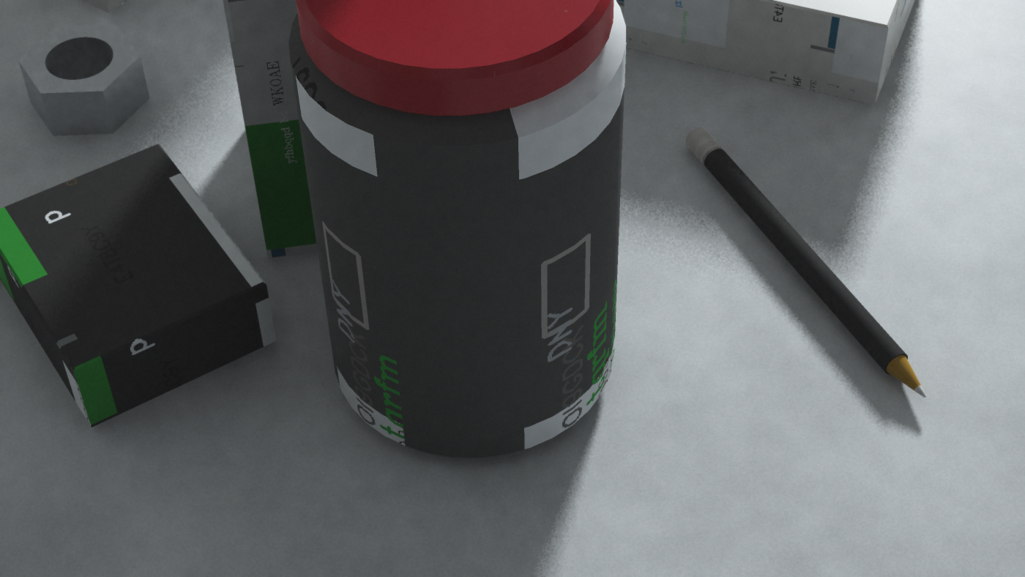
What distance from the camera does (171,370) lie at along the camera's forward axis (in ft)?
1.746

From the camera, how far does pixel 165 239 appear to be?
54.5 centimetres

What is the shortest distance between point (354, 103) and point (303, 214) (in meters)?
0.145

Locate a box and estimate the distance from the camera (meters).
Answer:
(130, 283), 0.532 meters

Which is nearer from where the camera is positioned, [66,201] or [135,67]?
[66,201]

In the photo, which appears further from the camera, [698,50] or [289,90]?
[698,50]

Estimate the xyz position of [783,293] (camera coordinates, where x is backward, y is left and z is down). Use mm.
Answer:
(-563, -89, 2)

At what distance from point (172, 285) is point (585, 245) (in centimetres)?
14.2

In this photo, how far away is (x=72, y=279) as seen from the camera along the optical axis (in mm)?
534

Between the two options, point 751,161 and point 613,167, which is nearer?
point 613,167

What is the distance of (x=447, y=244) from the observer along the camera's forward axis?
44.5cm

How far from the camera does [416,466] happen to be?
51.6 centimetres

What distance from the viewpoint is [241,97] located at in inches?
20.70

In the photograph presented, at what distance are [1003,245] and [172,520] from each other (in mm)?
288

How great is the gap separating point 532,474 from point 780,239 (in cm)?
12.4

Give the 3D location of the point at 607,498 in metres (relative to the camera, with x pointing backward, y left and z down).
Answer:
(-0.507, -0.028, 0.062)

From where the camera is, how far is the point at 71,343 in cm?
51.5

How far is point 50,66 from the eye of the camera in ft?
2.057
